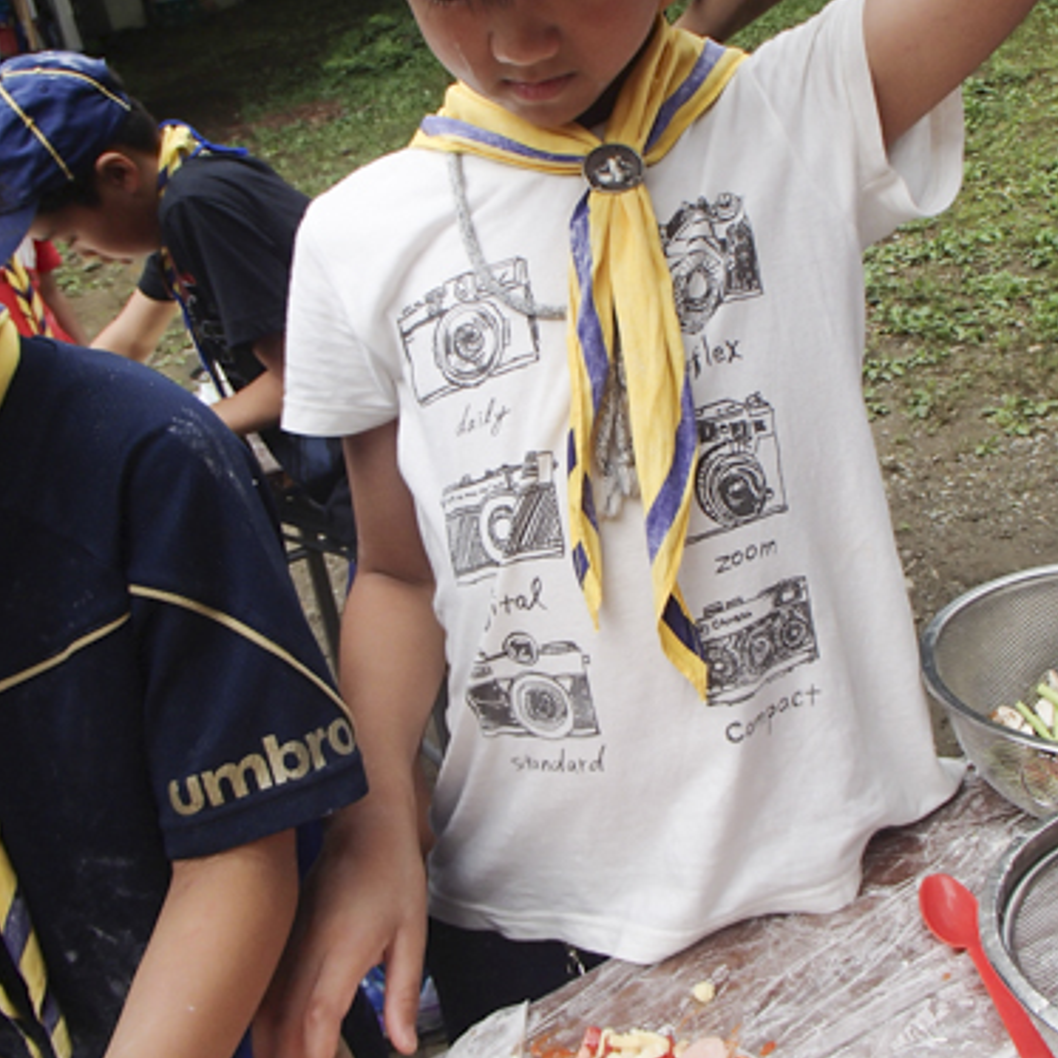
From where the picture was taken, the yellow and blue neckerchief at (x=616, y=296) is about 0.951m away.
